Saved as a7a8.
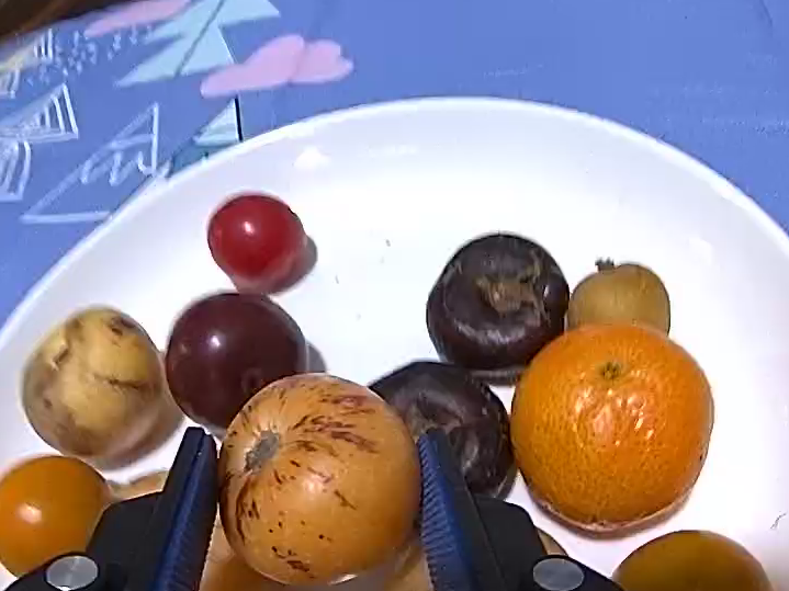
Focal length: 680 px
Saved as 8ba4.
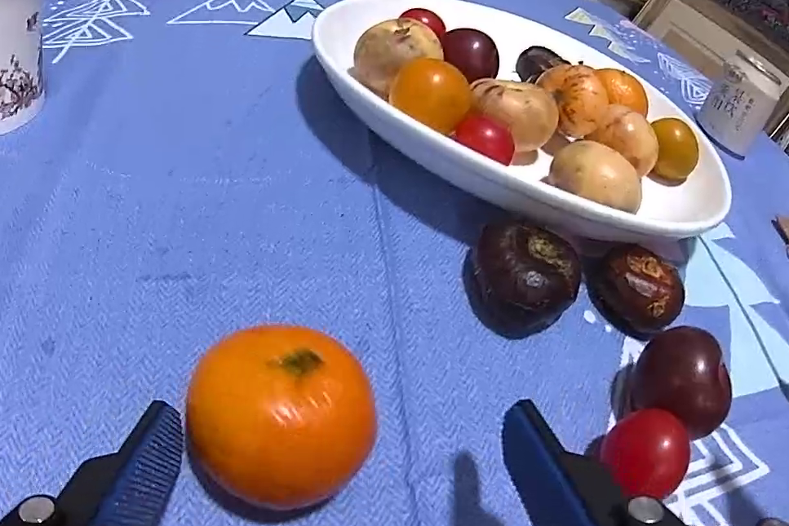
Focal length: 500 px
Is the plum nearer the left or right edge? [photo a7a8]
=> left
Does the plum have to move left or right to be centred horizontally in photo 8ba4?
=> left
